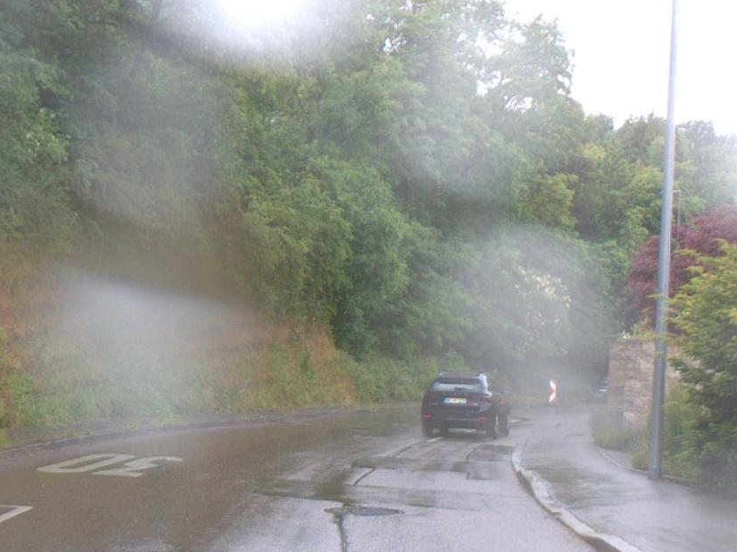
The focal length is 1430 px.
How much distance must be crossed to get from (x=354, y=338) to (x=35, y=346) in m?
28.2

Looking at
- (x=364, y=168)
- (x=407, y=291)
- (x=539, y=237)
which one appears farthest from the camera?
(x=539, y=237)

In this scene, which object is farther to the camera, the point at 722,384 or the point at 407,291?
the point at 407,291

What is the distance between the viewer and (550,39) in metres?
70.7

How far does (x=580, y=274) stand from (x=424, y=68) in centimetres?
1751

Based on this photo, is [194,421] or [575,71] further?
[575,71]

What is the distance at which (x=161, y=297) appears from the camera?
37.4 meters

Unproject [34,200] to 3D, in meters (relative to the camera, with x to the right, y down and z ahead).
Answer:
(-7.06, -1.52, 29.99)

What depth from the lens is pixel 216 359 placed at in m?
39.8

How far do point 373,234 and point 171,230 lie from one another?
1532 centimetres

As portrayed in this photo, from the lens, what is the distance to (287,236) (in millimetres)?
42758

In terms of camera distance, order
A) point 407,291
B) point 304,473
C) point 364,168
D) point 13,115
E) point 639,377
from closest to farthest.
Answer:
point 304,473
point 639,377
point 13,115
point 364,168
point 407,291

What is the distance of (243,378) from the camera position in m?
40.6

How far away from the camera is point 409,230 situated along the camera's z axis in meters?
54.1

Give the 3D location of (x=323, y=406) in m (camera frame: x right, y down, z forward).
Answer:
(-1.35, 3.73, 42.47)

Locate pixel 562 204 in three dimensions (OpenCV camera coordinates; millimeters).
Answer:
(10123, -3575, 75325)

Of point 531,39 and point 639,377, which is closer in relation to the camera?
point 639,377

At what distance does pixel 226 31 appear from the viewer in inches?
1485

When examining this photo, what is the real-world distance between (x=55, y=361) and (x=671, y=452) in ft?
46.9

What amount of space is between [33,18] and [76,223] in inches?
199

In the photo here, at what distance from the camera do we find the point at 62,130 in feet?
113

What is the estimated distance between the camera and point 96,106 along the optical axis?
118 feet

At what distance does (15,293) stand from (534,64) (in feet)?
163
